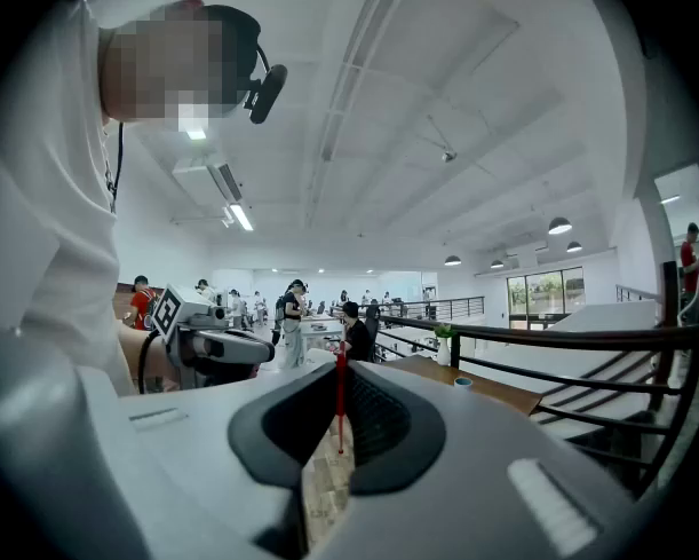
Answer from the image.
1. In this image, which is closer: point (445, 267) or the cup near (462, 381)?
The cup near (462, 381).
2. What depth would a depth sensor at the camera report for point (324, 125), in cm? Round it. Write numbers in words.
Two hundred four centimetres.
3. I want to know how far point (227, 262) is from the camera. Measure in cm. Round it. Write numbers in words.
Five hundred thirteen centimetres.
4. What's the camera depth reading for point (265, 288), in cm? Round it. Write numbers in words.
Six hundred eight centimetres.
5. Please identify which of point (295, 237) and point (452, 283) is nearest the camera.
Point (295, 237).
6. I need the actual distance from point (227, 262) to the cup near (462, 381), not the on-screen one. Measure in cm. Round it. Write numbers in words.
Six hundred fifty-eight centimetres.
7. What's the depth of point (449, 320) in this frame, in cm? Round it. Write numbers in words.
Six hundred ninety-three centimetres.
